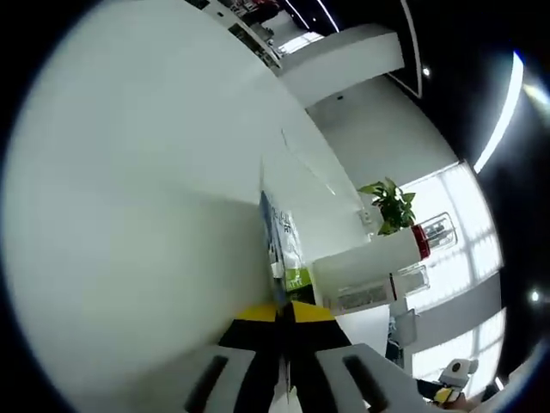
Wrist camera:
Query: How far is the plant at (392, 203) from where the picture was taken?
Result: The camera is 34.3 in from the plant at (392, 203).
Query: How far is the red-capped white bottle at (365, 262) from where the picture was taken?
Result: The camera is 6.3 in from the red-capped white bottle at (365, 262).
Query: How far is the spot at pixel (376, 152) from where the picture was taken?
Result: The camera is 89.9 in from the spot at pixel (376, 152).
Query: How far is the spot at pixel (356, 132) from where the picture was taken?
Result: The camera is 97.6 in from the spot at pixel (356, 132).
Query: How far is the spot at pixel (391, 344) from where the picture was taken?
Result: The camera is 45.2 in from the spot at pixel (391, 344).
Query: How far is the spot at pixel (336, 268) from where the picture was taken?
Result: The camera is 6.9 in from the spot at pixel (336, 268).
